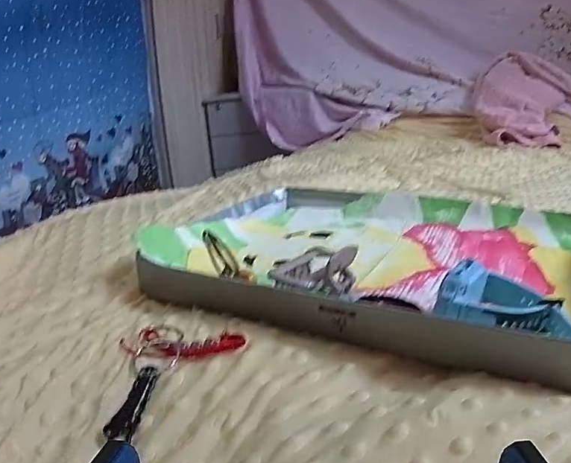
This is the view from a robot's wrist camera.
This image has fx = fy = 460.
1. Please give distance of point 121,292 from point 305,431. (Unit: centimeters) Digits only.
21.9
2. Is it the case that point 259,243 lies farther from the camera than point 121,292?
Yes.
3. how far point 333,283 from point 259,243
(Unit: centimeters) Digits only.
17.4
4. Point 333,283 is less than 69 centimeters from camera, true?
Yes.
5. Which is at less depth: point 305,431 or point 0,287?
point 305,431
